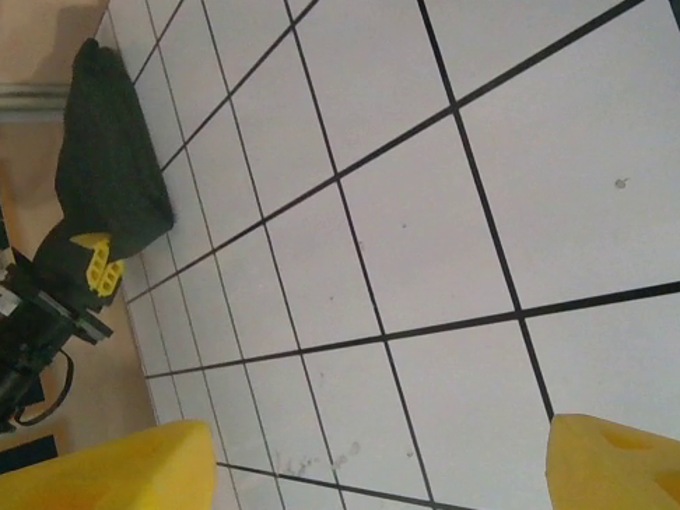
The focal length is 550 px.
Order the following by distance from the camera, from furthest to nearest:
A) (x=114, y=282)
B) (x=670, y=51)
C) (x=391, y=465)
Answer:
(x=114, y=282) → (x=391, y=465) → (x=670, y=51)

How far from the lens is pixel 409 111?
0.909 ft

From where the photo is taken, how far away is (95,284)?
0.561m

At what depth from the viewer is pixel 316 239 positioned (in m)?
0.364

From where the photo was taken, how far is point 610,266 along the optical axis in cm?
20.8

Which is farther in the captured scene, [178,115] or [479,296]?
[178,115]

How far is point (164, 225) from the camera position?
55.3 cm

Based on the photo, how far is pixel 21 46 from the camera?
65.6 cm

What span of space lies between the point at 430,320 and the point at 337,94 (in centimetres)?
14.0

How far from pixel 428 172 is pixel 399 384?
0.129m

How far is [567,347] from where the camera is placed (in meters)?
0.230

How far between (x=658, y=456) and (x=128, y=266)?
0.706 meters

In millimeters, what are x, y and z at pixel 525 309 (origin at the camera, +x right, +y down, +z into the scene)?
(83, 24, 243)

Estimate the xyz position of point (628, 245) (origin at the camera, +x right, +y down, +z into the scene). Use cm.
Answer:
(10.8, -0.4, 20.1)

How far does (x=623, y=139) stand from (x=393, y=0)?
0.137 m

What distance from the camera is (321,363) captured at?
1.270 ft

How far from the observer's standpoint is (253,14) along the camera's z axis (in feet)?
1.225

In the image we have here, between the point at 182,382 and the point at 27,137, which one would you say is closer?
the point at 182,382

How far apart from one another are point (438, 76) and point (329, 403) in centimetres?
23.5

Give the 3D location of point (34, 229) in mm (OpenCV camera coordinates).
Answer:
(-406, -34, 751)

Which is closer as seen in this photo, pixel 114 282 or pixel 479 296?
pixel 479 296

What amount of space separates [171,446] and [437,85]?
0.723 ft

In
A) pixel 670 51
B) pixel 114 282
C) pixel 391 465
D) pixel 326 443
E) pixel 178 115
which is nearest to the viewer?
pixel 670 51
